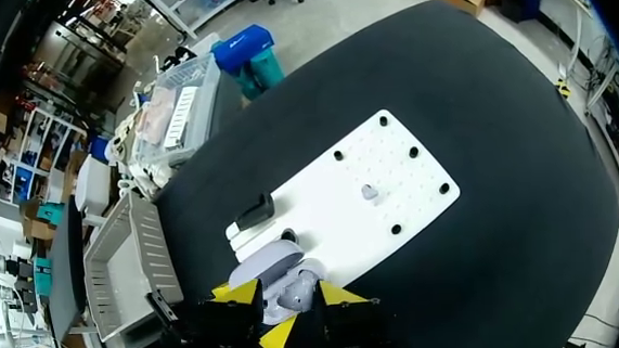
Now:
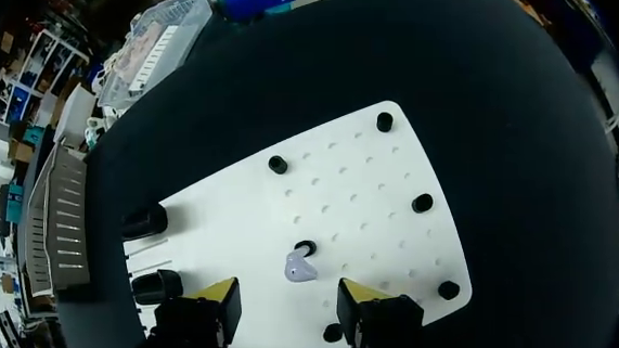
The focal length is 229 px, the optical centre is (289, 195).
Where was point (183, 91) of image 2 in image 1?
[249, 131]
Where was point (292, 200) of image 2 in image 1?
[351, 171]
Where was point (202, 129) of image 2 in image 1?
[278, 151]
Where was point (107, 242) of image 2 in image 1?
[202, 256]
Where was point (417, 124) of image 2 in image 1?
[400, 116]
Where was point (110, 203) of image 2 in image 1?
[202, 223]
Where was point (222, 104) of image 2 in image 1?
[286, 134]
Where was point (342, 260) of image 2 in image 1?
[386, 190]
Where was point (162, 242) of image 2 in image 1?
[271, 224]
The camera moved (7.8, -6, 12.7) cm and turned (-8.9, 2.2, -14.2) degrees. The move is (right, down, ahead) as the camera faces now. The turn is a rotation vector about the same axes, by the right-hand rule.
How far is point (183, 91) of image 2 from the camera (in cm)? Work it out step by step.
In image 1: (249, 131)
Lens distortion: too large to triangulate
Estimated depth ≈ 22.9 cm
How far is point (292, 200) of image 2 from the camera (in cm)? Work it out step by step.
In image 1: (351, 171)
Lens distortion: small
With the camera's turn undone = (351, 171) rotated by (8.9, -2.2, 14.2) degrees = (352, 150)
Shift in x = 352 − 292 = 60 px
Pixels from centre = 352 − 289 = 63 px
Depth = (focal length × move right − pixels from centre × move ahead) / shift = (229 × 7.8 − 63 × 12.7) / 60 = (1786.2 − 800.1) / 60 = 986.1 / 60 = 16.4 cm
